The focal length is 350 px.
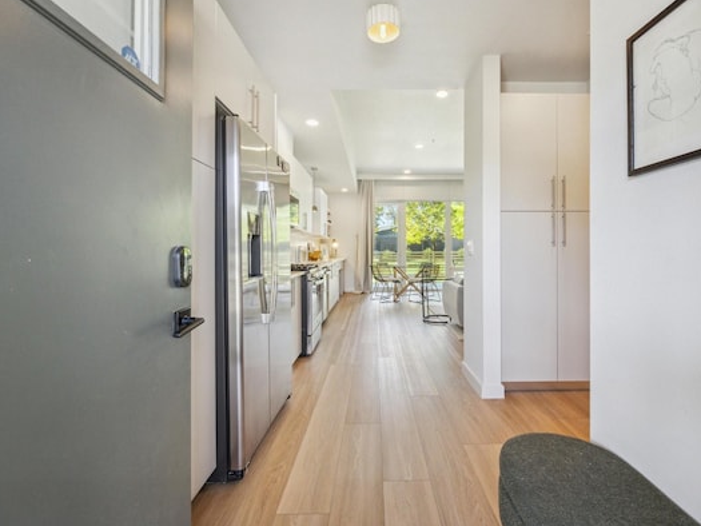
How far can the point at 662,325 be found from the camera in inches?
31.2

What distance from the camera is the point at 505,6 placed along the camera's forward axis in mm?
1986

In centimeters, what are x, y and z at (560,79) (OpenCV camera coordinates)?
(182, -159, 284)

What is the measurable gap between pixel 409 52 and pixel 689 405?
2591 millimetres

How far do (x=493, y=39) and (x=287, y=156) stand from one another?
2.52m

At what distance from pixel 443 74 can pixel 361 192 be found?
5.65 metres

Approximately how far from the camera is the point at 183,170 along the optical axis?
1074 millimetres

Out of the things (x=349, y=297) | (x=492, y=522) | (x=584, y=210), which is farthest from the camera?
(x=349, y=297)

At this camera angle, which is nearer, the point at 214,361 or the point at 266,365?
the point at 214,361

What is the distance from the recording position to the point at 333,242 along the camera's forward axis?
8452 millimetres

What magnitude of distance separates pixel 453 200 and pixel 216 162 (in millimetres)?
7299

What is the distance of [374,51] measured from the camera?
2.51 m

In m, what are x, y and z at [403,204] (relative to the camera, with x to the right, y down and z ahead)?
(1.35, -1.44, 8.42)

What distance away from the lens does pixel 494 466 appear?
1.72 m

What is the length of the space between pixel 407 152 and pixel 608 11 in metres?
5.63

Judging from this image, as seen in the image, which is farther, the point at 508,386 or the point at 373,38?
the point at 508,386

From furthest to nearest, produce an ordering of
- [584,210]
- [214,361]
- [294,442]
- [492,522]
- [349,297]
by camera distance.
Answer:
[349,297] → [584,210] → [294,442] → [214,361] → [492,522]

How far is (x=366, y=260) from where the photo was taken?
848 centimetres

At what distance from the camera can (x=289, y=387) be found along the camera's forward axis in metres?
2.52

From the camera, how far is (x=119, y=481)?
78 cm

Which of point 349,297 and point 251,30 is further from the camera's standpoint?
point 349,297

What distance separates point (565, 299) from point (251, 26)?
301cm

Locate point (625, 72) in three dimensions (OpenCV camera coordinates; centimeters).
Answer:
(77, -53, 90)
